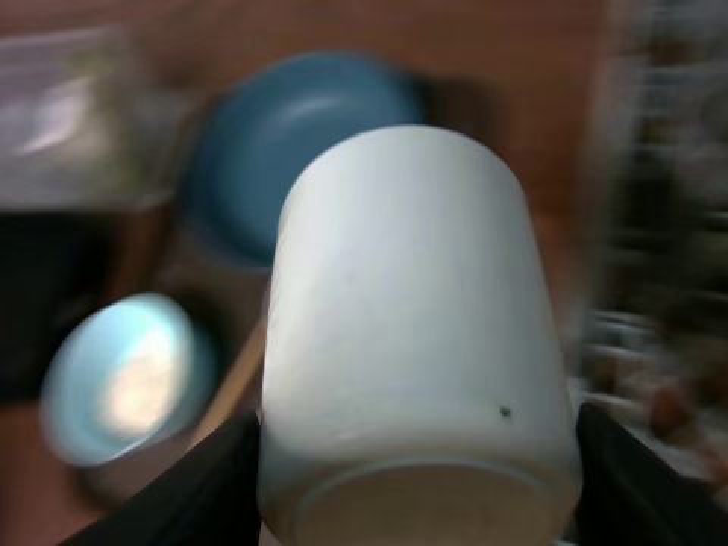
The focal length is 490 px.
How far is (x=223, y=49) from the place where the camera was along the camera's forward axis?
553 mm

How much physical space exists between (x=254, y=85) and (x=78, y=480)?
1.196ft

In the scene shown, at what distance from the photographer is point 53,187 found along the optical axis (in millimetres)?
559

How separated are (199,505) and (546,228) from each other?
331 mm

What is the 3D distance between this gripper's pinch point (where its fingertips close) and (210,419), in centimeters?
34.2

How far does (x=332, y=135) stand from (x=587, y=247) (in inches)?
9.54

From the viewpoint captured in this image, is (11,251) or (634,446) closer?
(634,446)

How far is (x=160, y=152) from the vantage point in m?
0.522

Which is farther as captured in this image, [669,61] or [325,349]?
[669,61]

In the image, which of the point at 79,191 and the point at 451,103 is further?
the point at 79,191

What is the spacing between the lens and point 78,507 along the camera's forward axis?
16.66 inches

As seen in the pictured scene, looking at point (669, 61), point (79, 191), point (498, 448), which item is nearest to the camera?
point (498, 448)

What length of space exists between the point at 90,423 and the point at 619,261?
0.425 m

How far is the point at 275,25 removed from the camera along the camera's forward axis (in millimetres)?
536

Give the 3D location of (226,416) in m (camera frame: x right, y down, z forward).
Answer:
(-0.106, 0.112, 0.394)

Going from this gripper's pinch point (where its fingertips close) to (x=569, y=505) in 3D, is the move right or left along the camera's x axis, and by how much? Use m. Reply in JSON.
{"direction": "right", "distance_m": 0.026}

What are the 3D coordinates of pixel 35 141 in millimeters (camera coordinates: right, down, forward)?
(-333, -134, 529)

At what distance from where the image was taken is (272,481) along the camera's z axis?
8.1cm

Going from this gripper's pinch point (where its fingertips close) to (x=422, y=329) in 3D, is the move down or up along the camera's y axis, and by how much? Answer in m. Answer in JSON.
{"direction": "up", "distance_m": 0.025}

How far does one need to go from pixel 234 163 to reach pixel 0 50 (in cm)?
30.0

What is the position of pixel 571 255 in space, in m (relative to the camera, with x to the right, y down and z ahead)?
(0.148, -0.012, 0.339)

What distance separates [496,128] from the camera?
396mm

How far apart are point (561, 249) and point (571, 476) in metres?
0.291

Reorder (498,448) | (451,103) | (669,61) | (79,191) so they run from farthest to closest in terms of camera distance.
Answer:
(79,191)
(451,103)
(669,61)
(498,448)

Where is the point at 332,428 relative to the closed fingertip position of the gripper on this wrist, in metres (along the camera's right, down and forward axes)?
(-0.013, -0.011, -0.019)

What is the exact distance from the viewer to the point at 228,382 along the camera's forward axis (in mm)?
404

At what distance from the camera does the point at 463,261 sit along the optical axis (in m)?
0.091
